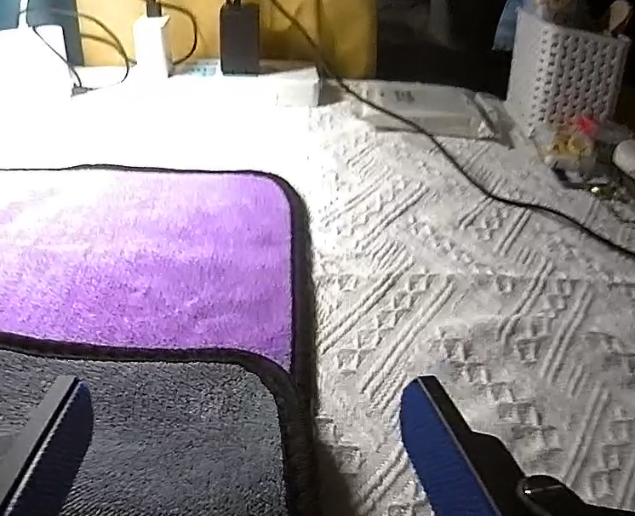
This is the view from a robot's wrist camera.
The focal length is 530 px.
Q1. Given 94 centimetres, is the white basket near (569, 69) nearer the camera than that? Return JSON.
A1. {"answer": true}

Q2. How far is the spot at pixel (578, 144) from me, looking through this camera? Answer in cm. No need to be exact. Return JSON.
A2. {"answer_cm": 42}

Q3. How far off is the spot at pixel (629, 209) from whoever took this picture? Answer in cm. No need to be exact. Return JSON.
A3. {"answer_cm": 38}

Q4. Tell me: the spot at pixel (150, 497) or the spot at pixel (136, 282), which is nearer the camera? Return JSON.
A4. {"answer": "spot at pixel (150, 497)"}

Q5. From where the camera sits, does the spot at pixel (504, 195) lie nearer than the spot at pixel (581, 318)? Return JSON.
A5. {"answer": false}

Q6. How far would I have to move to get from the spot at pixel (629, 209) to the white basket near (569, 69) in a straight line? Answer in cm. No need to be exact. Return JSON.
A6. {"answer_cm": 14}

